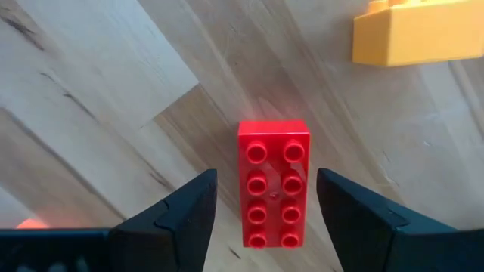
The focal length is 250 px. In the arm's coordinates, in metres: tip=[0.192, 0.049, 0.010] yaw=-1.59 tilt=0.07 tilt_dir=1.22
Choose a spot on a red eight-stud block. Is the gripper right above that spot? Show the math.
Red eight-stud block: at (274, 193)
Going straight down, the gripper lands at: (270, 177)
Offset right in the picture ≈ 0.001 m
Offset up in the picture ≈ -0.008 m
Picture right, in the arm's axes = (cos(yaw), sin(yaw)) = (cos(-1.59), sin(-1.59)) = (-0.019, -1.000)
Picture up, in the arm's axes = (-sin(yaw), cos(yaw)) = (1.000, -0.019)
Move = offset right · picture right + offset up · picture up = 0.001 · (-0.019, -1.000) + (-0.008) · (1.000, -0.019) = (-0.008, -0.001) m
Goal = tip + move = (0.192, 0.049) + (-0.008, -0.001) = (0.184, 0.048) m
Distance to move = √((-0.008)² + (-0.001)²) = 0.008 m
Lined up (within 0.02 m)? 0.008 < 0.02, so yes
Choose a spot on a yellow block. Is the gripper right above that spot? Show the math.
Yellow block: at (415, 31)
Going straight down, the gripper lands at: (270, 177)
Offset right in the picture ≈ 0.045 m
Offset up in the picture ≈ 0.060 m
Picture right, in the arm's axes = (cos(yaw), sin(yaw)) = (cos(-1.59), sin(-1.59)) = (-0.019, -1.000)
Picture up, in the arm's axes = (-sin(yaw), cos(yaw)) = (1.000, -0.019)
Move = offset right · picture right + offset up · picture up = 0.045 · (-0.019, -1.000) + 0.060 · (1.000, -0.019) = (0.059, -0.046) m
Goal = tip + move = (0.192, 0.049) + (0.059, -0.046) = (0.251, 0.003) m
Distance to move = √(0.059² + (-0.046)²) = 0.075 m
Lined up (within 0.02 m)? 0.075 ≥ 0.02, so no
